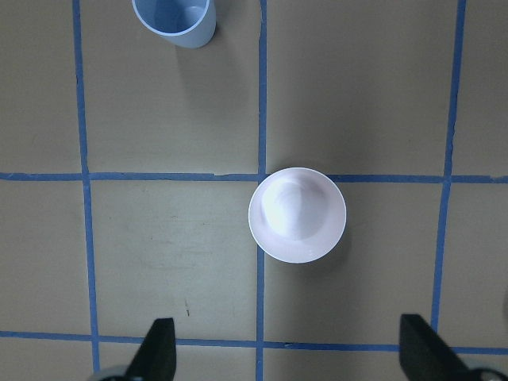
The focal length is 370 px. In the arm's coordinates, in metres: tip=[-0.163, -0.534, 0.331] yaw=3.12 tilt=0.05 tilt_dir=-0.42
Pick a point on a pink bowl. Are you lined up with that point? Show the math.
Pink bowl: at (298, 215)
Going straight down, the gripper lands at: (279, 211)
Error right in the image ≈ 0.025 m
Error up in the image ≈ -0.006 m
Image right, in the arm's axes = (cos(yaw), sin(yaw)) = (cos(3.12), sin(3.12)) = (-1.000, 0.022)
Image up, in the arm's axes = (-sin(yaw), cos(yaw)) = (-0.022, -1.000)
Move = error right * image right + error up * image up = 0.025 * (-1.000, 0.022) + (-0.006) * (-0.022, -1.000) = (-0.025, 0.007) m
Goal = tip + move = (-0.163, -0.534) + (-0.025, 0.007) = (-0.188, -0.527) m
Length of the move = sqrt((-0.025)^2 + 0.007^2) = 0.026 m
Lined up (within 0.02 m)? 0.026 >= 0.02, so no
